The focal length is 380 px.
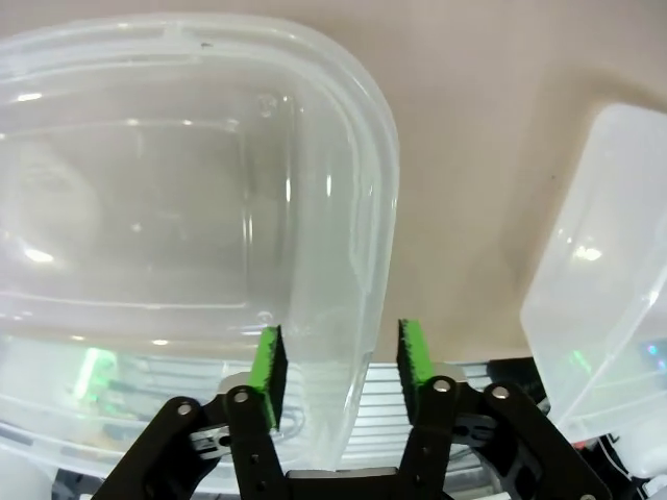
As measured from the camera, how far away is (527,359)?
0.934 feet

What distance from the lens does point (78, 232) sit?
18.5 centimetres

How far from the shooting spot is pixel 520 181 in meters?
0.194

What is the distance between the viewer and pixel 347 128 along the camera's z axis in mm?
172

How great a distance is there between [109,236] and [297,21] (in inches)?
5.94

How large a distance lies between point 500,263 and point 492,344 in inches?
3.12

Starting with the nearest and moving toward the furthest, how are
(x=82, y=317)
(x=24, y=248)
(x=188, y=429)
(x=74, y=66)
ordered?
(x=188, y=429) < (x=74, y=66) < (x=24, y=248) < (x=82, y=317)

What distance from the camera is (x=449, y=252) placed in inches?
8.53

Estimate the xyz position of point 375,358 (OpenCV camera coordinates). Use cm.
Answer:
(3.0, 7.3, 26.5)

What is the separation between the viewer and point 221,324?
0.762ft

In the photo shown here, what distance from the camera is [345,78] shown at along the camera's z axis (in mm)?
158

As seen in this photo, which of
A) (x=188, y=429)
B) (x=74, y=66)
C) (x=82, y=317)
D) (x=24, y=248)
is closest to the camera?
(x=188, y=429)

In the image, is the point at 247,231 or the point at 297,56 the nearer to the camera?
the point at 297,56

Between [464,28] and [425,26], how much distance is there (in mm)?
19

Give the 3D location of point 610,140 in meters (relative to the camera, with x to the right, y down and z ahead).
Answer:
(0.169, -0.072, 0.181)

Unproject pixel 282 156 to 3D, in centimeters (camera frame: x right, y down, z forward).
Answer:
(-2.4, -4.8, 17.6)

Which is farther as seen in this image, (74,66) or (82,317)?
(82,317)

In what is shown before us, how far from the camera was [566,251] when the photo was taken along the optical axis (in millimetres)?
213

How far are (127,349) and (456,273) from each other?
23.2 cm

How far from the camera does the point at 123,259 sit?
0.198 metres

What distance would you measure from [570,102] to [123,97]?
0.230m

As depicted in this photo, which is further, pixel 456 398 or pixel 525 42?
pixel 525 42

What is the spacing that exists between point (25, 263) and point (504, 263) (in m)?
0.314
